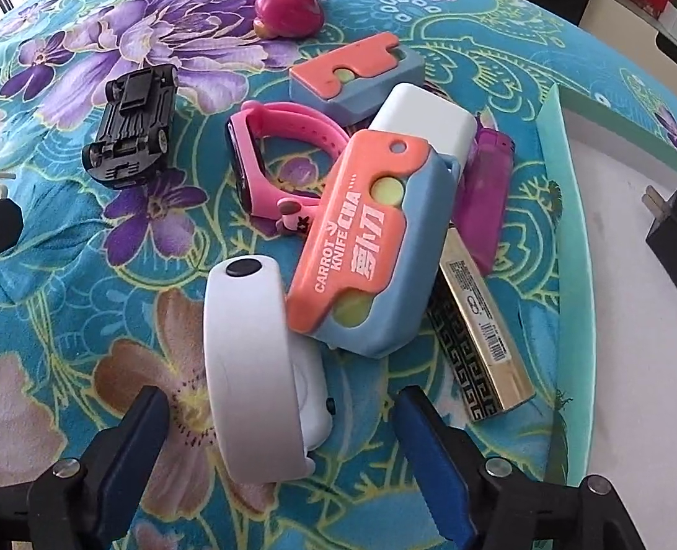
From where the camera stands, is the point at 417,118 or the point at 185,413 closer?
the point at 185,413

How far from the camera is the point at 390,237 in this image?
10.9 centimetres

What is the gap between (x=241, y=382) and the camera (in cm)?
7.6

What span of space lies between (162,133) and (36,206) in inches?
3.07

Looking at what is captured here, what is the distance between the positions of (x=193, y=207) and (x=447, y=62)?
0.577 feet

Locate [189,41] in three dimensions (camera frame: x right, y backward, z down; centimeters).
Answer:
(-8.8, -19.6, -15.1)

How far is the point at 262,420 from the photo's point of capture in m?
0.077

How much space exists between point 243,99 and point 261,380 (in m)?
0.149

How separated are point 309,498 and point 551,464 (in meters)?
0.086

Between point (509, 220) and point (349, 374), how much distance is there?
3.93 inches

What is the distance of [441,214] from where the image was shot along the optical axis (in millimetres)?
113

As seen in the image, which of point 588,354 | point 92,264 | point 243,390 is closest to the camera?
point 243,390

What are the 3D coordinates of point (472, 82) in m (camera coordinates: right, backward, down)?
(0.084, -0.197, -0.114)

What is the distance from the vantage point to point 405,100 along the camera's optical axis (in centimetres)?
14.9

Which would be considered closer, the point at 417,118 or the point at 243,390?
the point at 243,390

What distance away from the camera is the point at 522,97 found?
0.197m

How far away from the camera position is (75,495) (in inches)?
2.08

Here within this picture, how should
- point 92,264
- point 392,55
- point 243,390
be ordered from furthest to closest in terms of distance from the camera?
point 392,55, point 92,264, point 243,390

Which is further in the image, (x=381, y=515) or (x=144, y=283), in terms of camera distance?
(x=144, y=283)

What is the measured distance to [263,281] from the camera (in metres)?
0.090

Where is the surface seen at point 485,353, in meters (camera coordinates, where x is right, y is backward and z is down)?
(0.046, -0.110, 0.023)

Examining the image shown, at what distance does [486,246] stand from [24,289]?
0.631ft

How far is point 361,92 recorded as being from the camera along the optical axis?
0.160 metres
